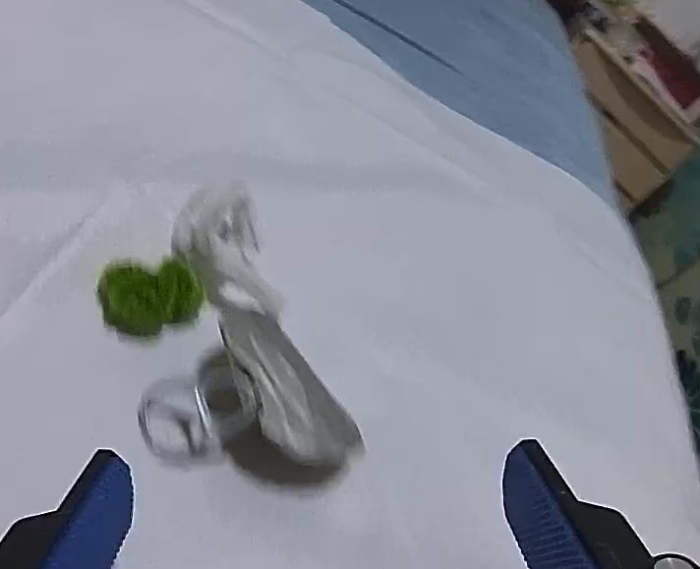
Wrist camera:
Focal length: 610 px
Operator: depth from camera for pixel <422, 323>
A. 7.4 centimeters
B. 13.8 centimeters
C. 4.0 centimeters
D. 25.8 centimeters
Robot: D
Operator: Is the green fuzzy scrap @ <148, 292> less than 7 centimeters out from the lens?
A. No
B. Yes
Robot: A
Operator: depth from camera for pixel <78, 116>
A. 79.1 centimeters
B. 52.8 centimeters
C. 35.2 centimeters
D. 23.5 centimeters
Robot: D
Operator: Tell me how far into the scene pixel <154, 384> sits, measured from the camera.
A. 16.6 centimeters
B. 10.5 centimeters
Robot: A
